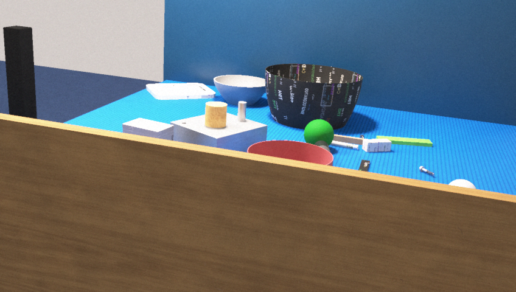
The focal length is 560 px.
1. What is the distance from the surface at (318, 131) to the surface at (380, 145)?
0.155 meters
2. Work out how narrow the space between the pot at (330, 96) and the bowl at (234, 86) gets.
0.033 meters
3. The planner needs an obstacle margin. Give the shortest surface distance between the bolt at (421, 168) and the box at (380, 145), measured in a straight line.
0.123 meters
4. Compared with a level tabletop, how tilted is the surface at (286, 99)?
79°
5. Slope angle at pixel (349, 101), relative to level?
79°
